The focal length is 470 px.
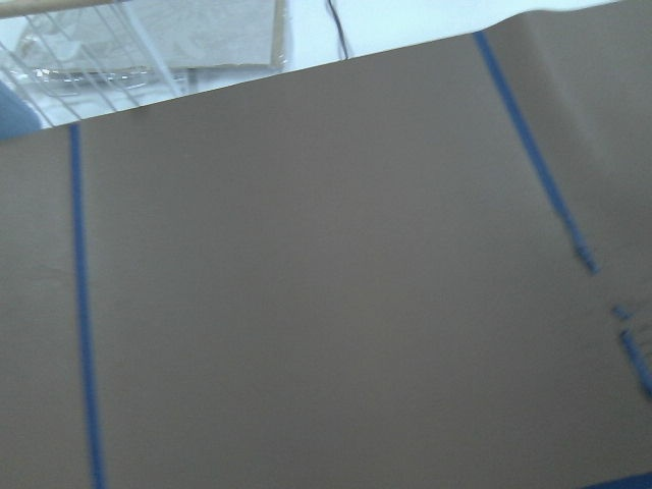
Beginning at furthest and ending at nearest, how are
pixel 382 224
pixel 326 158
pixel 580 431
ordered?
pixel 326 158, pixel 382 224, pixel 580 431

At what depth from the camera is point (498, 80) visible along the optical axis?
17.05 inches

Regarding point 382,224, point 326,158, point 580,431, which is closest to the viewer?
point 580,431

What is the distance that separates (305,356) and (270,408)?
0.151ft

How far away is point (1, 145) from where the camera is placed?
1.531 feet

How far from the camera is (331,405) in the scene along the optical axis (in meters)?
0.352

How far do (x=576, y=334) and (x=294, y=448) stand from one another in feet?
0.734

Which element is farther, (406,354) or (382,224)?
(382,224)

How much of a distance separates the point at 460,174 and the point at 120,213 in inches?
11.91

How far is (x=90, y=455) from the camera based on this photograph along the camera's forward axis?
0.358 m

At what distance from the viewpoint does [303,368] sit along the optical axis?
0.364 meters

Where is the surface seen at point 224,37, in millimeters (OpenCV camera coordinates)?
(-130, -269, 605)

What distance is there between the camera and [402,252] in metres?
0.387

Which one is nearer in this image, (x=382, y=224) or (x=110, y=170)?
(x=382, y=224)

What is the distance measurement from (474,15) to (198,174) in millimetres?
408

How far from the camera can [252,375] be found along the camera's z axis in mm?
366

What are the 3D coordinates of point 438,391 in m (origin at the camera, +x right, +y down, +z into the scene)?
(0.082, 0.106, 0.348)

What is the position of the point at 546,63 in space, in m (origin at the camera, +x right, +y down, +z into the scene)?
(0.202, -0.169, 0.434)

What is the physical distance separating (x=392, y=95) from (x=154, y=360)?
0.311 m

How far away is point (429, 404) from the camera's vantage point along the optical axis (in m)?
0.345

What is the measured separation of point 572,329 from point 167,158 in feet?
1.219

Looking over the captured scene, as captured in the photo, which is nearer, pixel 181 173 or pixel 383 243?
pixel 383 243

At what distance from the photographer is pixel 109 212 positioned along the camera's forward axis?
1.405 feet
